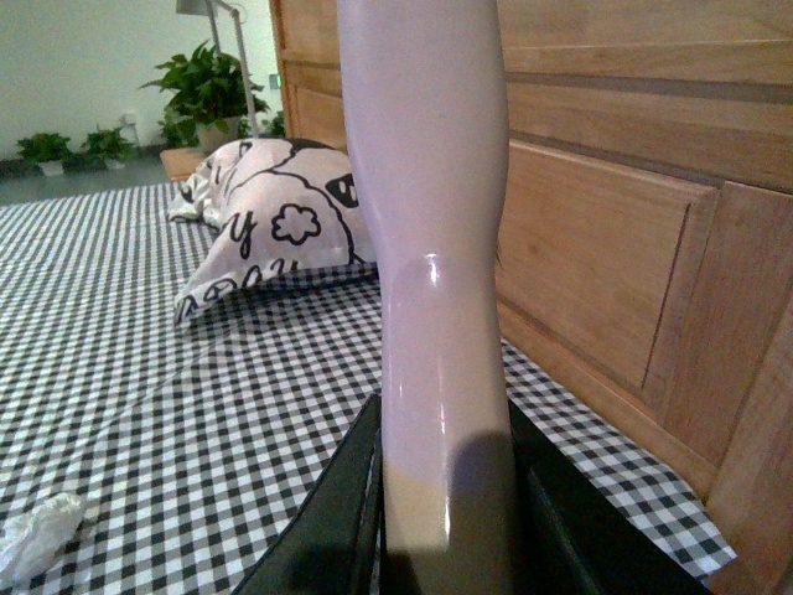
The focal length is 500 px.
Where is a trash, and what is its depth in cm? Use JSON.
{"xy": [37, 537], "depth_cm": 39.6}
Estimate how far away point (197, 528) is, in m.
0.410
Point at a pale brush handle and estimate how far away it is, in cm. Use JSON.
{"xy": [428, 237], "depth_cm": 9.4}
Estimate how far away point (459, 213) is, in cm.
9.6
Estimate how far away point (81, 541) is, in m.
0.403
